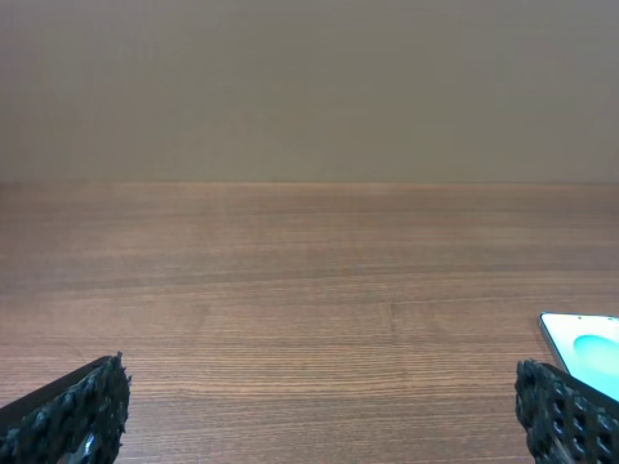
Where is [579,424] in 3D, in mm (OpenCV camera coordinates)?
(50, 36, 74)

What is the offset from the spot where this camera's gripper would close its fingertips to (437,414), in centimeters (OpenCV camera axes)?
(8.4, 9.1, 18.7)

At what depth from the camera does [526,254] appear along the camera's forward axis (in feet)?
1.487

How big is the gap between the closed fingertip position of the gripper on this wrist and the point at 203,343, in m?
0.271

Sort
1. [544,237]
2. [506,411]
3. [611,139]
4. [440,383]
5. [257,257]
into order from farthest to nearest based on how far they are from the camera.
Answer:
1. [611,139]
2. [544,237]
3. [257,257]
4. [440,383]
5. [506,411]

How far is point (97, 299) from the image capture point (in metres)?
0.394

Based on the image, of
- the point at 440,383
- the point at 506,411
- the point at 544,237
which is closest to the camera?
the point at 506,411

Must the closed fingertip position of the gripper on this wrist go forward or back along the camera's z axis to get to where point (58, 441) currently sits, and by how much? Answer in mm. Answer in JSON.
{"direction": "back", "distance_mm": 20}

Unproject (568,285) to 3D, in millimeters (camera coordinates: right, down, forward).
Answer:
(259, 54, 403)

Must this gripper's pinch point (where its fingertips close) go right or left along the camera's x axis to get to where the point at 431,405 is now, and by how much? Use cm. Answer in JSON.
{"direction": "right", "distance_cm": 8.2}

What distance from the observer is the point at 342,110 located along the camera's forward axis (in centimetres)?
57.8

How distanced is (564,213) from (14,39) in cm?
74.0

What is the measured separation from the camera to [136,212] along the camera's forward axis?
0.548 metres

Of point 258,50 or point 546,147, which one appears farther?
point 546,147

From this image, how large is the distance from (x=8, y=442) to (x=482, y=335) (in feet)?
1.136

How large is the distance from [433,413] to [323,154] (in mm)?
410

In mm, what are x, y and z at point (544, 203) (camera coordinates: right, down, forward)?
(330, -41, 567)

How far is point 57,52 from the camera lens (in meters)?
0.543

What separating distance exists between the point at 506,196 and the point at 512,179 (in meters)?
0.064

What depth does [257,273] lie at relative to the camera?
0.426m

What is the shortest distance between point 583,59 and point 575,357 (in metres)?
0.433

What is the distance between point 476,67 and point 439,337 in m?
0.387

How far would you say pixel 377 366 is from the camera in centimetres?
31.9

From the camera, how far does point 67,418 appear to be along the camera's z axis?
0.076m

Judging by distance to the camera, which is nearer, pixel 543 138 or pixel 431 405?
pixel 431 405

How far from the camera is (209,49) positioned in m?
0.539

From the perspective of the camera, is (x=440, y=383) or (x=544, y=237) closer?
(x=440, y=383)
